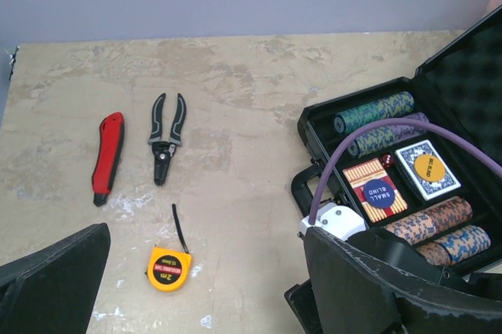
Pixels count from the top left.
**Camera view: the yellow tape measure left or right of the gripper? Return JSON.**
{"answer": "left"}

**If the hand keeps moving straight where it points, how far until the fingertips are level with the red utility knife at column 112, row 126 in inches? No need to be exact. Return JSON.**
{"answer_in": 14}

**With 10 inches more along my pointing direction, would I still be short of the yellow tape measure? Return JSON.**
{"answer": false}

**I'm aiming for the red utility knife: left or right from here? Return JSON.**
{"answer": "left"}

